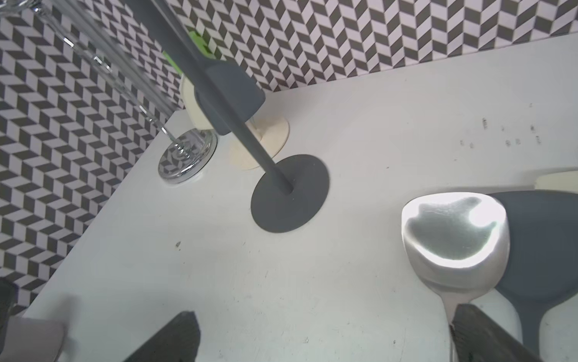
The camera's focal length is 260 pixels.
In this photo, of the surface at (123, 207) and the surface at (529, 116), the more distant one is the surface at (123, 207).
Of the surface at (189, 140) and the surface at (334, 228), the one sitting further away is the surface at (189, 140).
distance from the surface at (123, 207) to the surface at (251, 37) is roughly 44 cm
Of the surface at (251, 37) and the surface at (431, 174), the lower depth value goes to the surface at (431, 174).
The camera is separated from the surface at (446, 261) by 27 cm.
